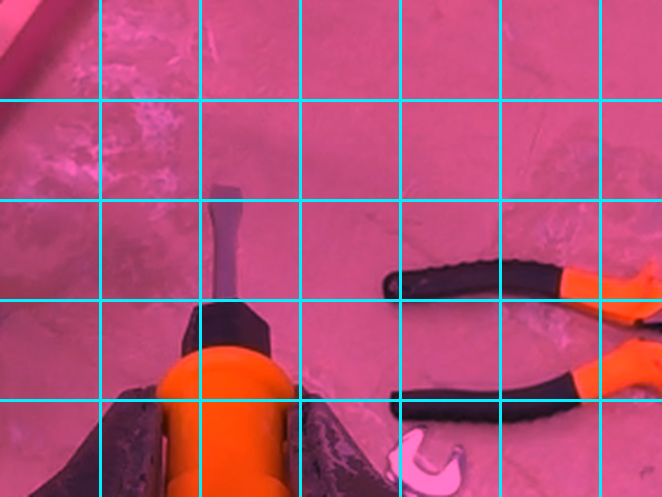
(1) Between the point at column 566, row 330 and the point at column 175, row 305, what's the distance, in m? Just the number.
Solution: 0.14
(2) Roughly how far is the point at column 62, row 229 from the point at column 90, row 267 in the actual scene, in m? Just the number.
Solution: 0.02
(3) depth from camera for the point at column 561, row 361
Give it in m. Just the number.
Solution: 0.35
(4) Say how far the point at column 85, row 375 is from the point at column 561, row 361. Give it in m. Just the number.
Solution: 0.17
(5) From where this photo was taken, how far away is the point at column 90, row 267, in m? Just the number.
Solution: 0.38
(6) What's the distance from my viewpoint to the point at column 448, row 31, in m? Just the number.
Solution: 0.39
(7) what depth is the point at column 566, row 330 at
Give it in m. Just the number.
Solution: 0.35
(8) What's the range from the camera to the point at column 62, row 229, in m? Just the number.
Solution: 0.39
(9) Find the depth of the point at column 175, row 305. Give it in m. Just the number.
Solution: 0.37
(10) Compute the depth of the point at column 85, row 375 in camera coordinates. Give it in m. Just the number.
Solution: 0.37
